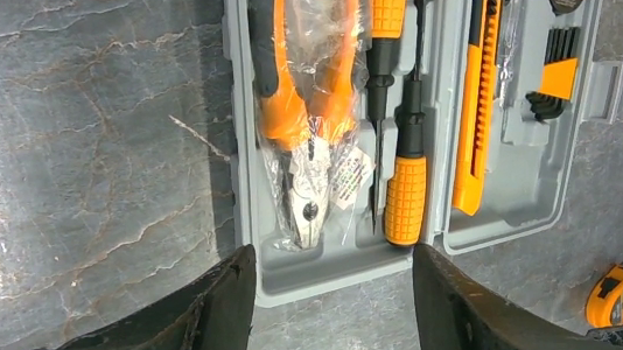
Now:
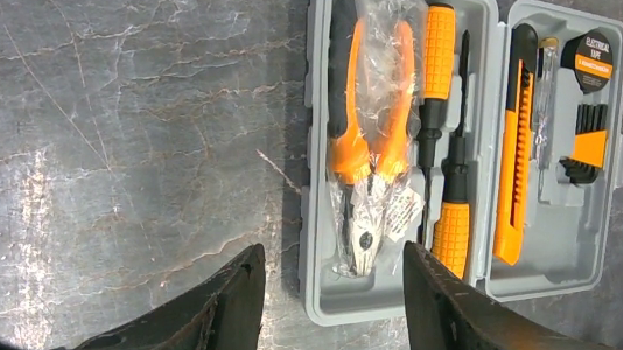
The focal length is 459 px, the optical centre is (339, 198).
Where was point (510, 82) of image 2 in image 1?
[474, 10]
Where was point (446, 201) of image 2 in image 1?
[400, 156]
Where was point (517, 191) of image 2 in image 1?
[479, 137]
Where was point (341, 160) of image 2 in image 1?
[273, 124]
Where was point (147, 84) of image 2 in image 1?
[3, 44]
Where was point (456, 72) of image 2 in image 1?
[411, 1]
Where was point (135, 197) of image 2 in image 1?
[19, 190]
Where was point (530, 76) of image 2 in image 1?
[497, 1]
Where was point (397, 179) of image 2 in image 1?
[342, 140]
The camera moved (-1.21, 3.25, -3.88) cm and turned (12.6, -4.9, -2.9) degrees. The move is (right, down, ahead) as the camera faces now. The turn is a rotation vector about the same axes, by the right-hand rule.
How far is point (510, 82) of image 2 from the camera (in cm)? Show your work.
Same point in image 1: (474, 10)
Lens distortion: small
Without the rotation = (474, 10) rotated by (-12.6, 4.9, 2.9) degrees = (515, 124)
Parallax in y = 124 - 82 = 42 px
Pixels from centre = 124 - 198 = -74 px
Depth = (focal length × move down - pixels from centre × move ahead) / parallax = (459 × 3.25 - (-74) × (-3.88)) / 42 = (1491.75 - 287.12) / 42 = 1204.63 / 42 = 28.7 cm
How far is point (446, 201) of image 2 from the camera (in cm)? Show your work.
Same point in image 1: (400, 156)
Lens distortion: small
Without the rotation = (400, 156) rotated by (-12.6, 4.9, 2.9) degrees = (441, 262)
Parallax in y = 262 - 201 = 61 px
Pixels from centre = 262 - 198 = 64 px
Depth = (focal length × move down - pixels from centre × move ahead) / parallax = (459 × 3.25 - 64 × (-3.88)) / 61 = (1491.75 - (-248.32)) / 61 = 1740.07 / 61 = 28.5 cm
